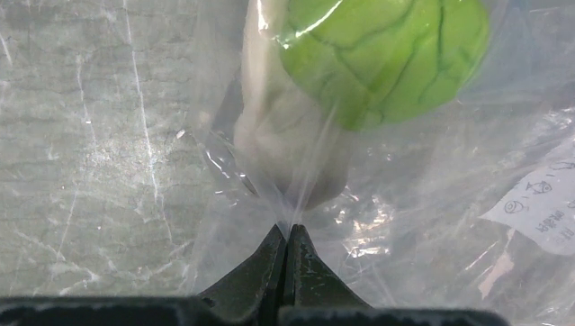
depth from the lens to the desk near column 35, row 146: 17.5 centimetres
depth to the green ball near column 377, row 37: 15.3 centimetres
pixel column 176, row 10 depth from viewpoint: 16.1 centimetres
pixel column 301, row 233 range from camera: 12.7 centimetres
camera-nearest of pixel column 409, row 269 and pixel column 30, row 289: pixel column 30, row 289
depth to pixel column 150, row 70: 16.9 centimetres
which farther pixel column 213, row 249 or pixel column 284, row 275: pixel column 213, row 249
